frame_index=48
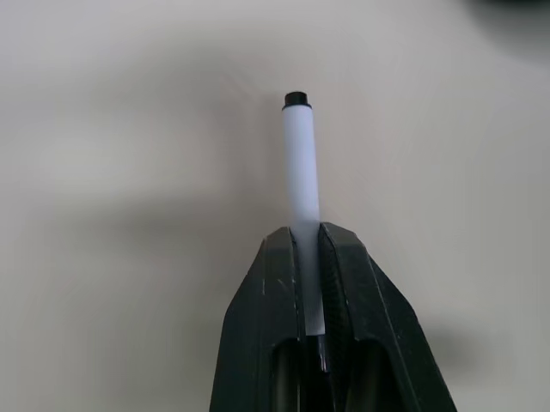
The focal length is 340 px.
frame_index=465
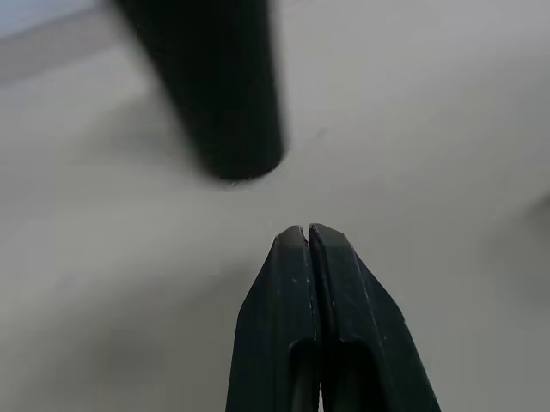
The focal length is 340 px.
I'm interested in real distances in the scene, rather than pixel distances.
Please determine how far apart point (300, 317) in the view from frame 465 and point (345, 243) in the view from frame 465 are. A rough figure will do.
0.02 metres
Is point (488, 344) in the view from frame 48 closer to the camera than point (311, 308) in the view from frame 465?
nope
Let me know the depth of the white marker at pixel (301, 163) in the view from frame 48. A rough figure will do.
0.09 metres
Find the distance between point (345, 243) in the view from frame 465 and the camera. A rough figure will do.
0.08 metres
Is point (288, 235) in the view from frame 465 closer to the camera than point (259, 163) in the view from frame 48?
yep
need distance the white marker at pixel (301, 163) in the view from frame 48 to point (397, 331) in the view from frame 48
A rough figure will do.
0.05 metres
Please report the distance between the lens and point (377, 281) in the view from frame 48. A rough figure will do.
0.07 metres
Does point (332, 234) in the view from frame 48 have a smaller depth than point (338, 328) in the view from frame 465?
nope
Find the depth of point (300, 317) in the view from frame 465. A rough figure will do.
0.06 metres
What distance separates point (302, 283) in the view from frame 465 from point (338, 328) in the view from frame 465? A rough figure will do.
0.01 metres
